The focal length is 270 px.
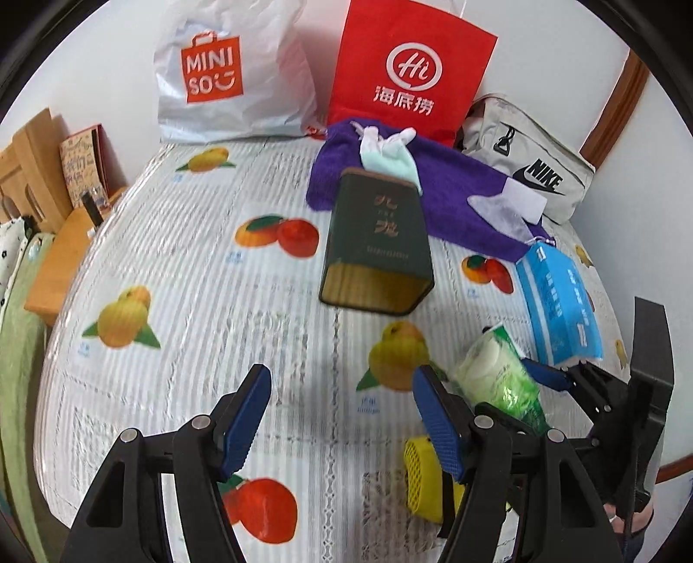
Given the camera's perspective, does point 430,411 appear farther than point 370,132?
No

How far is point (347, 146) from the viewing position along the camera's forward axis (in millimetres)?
304

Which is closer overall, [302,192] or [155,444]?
[155,444]

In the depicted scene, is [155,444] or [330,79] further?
[330,79]

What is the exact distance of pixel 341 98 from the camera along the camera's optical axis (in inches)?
13.35

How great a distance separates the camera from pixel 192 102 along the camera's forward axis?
0.243 m

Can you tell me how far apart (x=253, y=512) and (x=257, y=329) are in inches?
5.59

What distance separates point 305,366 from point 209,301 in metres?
0.098

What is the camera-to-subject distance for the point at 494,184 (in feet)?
1.297

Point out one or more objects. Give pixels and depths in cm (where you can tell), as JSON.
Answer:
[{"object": "grey Nike bag", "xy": [529, 169], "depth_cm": 37.0}, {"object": "red paper bag", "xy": [412, 69]}, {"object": "white Miniso bag", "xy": [225, 74]}, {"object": "yellow pouch", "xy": [422, 481], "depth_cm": 14.1}, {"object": "purple towel", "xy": [459, 195], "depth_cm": 35.9}, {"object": "fruit-print cloth", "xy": [195, 260], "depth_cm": 22.2}]

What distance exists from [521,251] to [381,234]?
0.234 meters

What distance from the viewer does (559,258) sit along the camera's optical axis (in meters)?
0.254

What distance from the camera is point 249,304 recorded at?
0.212 m

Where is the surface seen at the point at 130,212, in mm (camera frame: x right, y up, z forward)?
(-257, 107, 234)

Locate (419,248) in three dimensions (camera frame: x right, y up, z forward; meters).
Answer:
(0.059, 0.040, 0.194)

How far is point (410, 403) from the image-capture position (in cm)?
19.5

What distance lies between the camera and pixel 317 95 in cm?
35.7

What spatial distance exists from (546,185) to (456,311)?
406 mm
